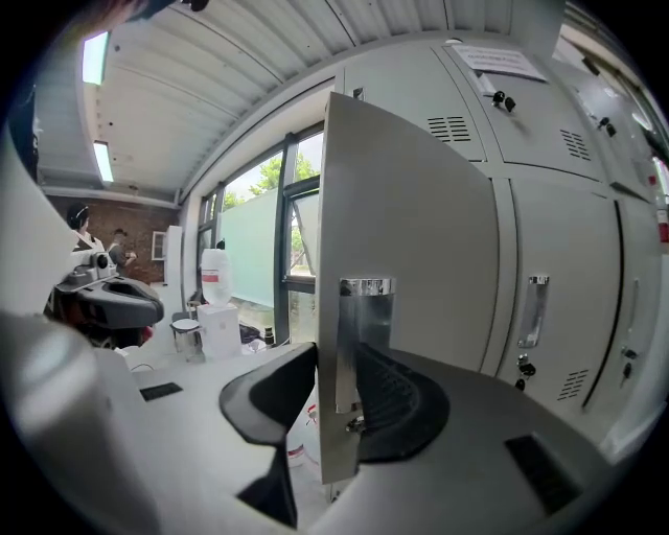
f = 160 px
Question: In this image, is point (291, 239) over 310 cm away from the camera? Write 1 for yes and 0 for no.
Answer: 0

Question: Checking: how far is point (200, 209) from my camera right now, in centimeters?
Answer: 255.3 cm, roughly.

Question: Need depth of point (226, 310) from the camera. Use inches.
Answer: Roughly 45.1 in.

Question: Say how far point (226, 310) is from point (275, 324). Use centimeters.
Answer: I'd say 46.6 cm.

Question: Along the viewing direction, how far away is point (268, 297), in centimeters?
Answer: The depth is 158.1 cm.

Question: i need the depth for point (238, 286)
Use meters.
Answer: 1.882 m from the camera.

